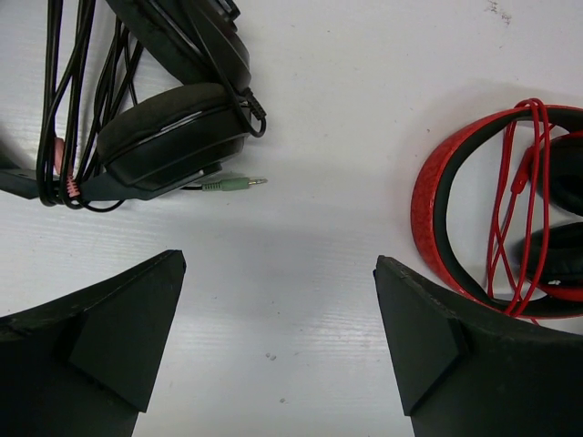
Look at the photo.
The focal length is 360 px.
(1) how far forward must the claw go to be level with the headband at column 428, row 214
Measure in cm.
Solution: Estimated 9.0 cm.
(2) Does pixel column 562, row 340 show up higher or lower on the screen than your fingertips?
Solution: Pixel column 562, row 340 is lower in the image.
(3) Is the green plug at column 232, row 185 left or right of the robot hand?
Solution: Left, no doubt.
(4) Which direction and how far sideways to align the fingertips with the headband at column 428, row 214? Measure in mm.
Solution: Just about 106 mm right.
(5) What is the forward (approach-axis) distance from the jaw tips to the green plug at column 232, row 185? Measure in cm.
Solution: About 10.0 cm, forward only.
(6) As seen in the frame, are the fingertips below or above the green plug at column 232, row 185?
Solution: In the frame, the fingertips are below the green plug at column 232, row 185.
